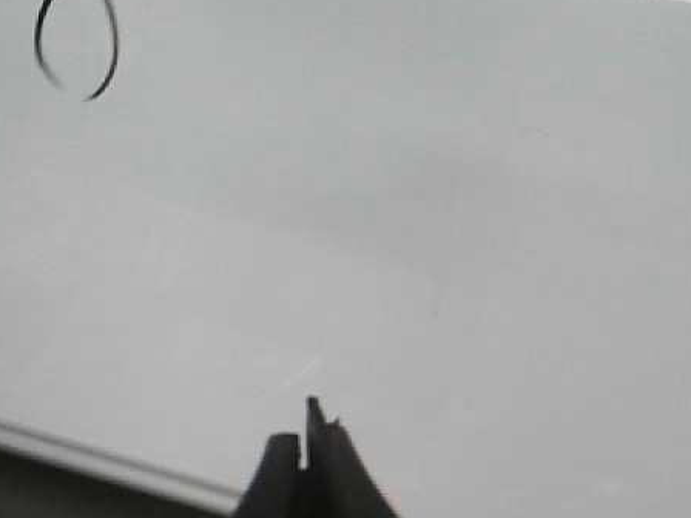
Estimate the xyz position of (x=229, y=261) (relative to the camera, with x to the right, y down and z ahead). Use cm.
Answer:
(-6.5, 0.1, 41.8)

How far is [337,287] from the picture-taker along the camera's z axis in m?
0.414

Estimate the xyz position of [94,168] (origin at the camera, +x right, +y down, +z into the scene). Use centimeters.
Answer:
(-13.8, -5.0, 41.2)

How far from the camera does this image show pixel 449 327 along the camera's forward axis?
41.2 centimetres

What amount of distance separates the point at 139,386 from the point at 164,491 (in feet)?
0.238

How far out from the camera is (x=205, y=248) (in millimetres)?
418

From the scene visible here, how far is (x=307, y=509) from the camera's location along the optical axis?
89 mm

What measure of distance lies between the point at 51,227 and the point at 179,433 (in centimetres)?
14.7

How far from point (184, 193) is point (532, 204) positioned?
0.596 ft

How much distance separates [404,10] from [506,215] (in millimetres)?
111

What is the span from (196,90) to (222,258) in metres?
0.091

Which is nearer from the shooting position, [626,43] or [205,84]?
[626,43]

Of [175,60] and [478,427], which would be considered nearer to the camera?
[175,60]

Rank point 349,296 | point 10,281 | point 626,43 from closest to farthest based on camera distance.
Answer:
point 626,43
point 349,296
point 10,281

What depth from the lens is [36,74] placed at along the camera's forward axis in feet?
1.309

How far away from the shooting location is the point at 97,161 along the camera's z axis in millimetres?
410

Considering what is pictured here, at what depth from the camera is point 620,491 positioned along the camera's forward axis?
430 millimetres

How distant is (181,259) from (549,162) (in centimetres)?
20.2

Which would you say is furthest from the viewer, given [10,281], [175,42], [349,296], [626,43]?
[10,281]

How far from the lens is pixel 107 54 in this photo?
38.9 cm

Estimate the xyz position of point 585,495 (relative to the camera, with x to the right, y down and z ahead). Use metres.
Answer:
(0.134, 0.133, 0.434)

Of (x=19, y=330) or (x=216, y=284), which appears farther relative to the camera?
(x=19, y=330)

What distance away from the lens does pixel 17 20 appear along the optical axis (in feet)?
1.282
